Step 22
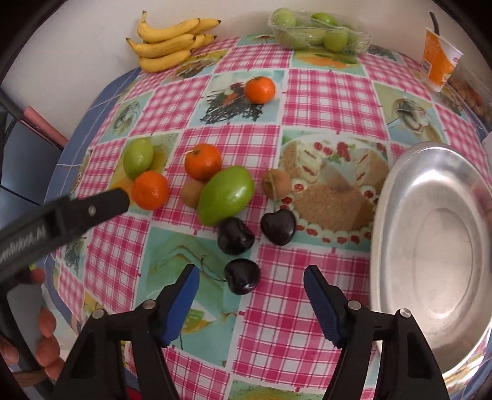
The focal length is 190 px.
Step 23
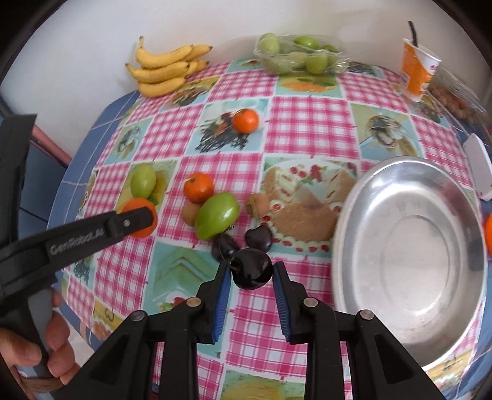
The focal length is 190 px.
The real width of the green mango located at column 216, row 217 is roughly 3.5 cm.
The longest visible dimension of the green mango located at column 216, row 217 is 5.3 cm.
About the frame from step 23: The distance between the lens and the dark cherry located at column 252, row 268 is 11.1 cm.
